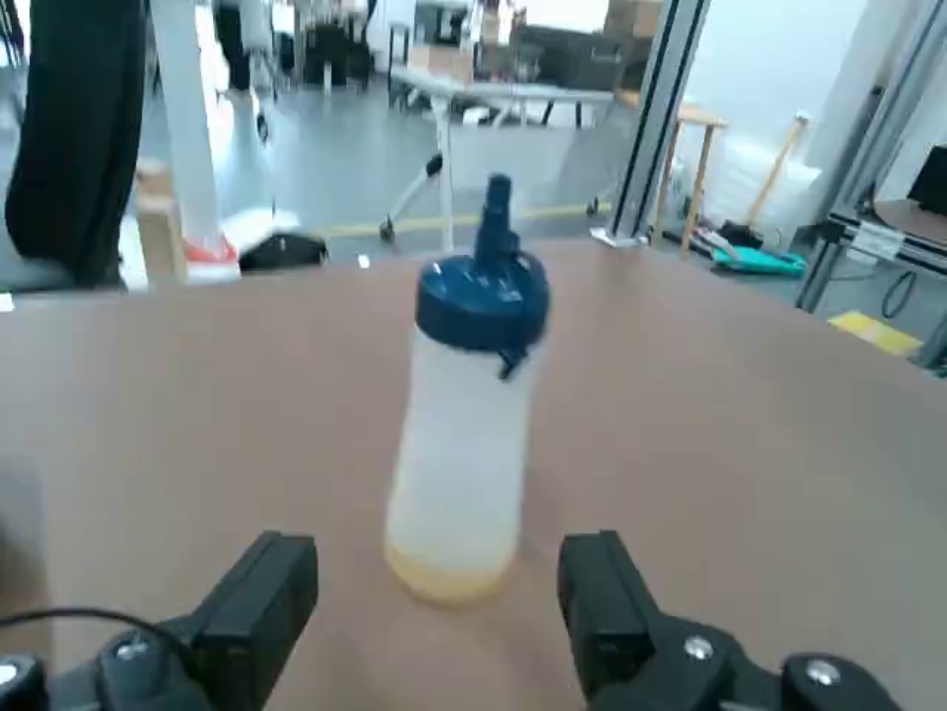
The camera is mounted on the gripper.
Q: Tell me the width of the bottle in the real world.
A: around 5.1cm
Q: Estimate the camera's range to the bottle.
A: around 26.2cm
